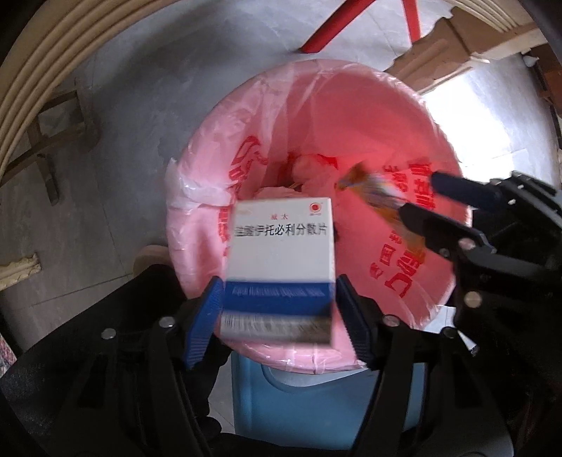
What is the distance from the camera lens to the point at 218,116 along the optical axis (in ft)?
0.394

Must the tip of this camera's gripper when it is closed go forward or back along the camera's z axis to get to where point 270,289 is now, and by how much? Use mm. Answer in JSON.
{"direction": "back", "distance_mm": 27}

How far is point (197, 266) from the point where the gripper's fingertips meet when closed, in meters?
0.061

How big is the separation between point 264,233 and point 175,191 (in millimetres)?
61

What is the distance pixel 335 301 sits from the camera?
10.3 cm

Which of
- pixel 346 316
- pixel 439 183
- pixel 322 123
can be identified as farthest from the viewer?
pixel 322 123

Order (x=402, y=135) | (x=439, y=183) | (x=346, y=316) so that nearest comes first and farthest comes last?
(x=346, y=316)
(x=439, y=183)
(x=402, y=135)

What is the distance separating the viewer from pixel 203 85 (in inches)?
13.88

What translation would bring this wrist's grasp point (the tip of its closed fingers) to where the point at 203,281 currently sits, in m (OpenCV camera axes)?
(-0.056, 0.005, 0.016)

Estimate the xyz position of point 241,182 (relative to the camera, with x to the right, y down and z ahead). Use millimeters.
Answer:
(-44, -48, 233)

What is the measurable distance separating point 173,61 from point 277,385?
2.145 ft

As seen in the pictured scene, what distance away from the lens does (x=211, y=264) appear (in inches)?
6.47

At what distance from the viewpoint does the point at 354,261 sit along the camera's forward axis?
293 millimetres

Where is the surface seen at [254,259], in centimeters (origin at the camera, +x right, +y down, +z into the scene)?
(-1.4, 1.7, 11.0)

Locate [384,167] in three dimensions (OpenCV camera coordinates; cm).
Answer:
(12.2, -7.0, 22.8)

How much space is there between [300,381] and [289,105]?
343mm

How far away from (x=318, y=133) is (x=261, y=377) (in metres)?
0.354

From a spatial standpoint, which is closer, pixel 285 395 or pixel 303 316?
pixel 303 316

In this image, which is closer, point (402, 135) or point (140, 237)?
point (402, 135)

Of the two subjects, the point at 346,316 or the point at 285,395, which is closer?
the point at 346,316

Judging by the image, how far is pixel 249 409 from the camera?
0.216 metres

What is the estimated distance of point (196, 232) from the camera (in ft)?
0.491

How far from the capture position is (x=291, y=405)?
0.708 feet

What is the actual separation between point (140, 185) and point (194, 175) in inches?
13.72

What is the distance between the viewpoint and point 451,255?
77mm

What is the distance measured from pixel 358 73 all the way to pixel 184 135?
0.356 metres

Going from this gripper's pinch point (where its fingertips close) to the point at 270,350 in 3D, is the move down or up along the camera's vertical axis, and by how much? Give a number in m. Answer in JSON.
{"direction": "down", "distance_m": 0.066}
